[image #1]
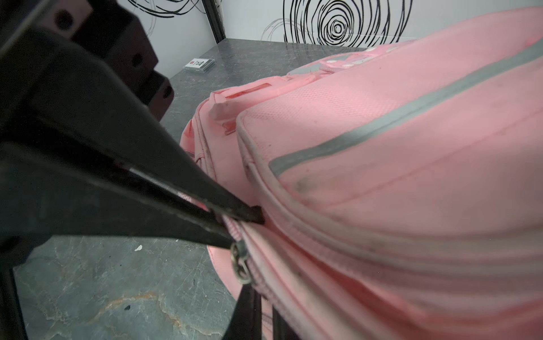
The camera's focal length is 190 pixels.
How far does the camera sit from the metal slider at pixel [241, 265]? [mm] Roughly 74 millimeters.
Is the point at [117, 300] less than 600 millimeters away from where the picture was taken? Yes.
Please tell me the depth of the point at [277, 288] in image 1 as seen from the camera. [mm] Looks like 66 millimeters.
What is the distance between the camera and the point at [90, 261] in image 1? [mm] The point at [90, 261] in image 1 sits about 264 millimeters away.
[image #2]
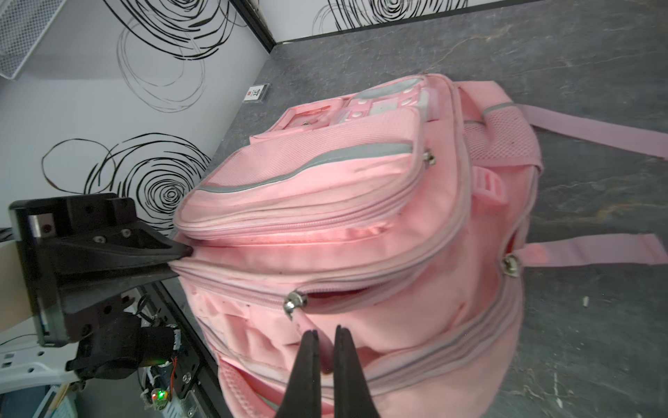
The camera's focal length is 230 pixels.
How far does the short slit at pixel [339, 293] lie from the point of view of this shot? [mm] 118 millimeters.
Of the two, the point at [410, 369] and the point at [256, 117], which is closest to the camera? The point at [410, 369].
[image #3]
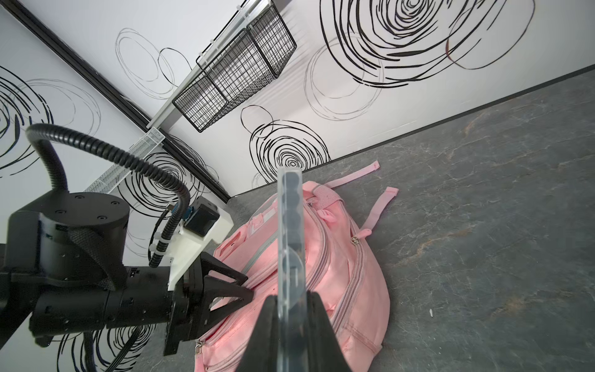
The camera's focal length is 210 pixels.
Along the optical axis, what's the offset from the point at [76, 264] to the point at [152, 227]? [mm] The point at [152, 227] is 613 millimeters farther back.
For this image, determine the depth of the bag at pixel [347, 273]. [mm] Approximately 291 millimeters.
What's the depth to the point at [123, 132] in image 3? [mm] 775 millimeters, roughly.
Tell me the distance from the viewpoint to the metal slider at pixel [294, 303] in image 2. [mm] 114 millimeters from the camera.
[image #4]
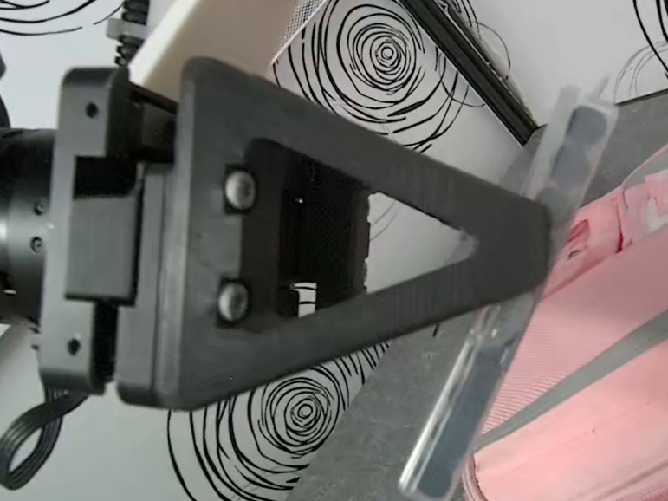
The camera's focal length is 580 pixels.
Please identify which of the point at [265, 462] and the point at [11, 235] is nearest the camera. Going with the point at [11, 235].
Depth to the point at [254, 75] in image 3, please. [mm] About 543 millimeters from the camera.
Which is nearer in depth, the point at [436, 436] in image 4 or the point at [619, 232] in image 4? I'd say the point at [436, 436] in image 4.
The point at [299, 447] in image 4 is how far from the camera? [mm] The camera is 830 millimeters from the point at [299, 447] in image 4.
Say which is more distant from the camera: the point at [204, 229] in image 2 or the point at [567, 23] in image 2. The point at [567, 23] in image 2, I'd say.
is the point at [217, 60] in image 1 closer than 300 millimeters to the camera No.
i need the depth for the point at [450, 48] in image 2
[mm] Somewhere near 398 millimeters.
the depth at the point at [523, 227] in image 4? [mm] Looks like 113 millimeters.
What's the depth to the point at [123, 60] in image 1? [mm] Estimated at 81 millimeters.
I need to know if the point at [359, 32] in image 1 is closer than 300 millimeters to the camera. No.
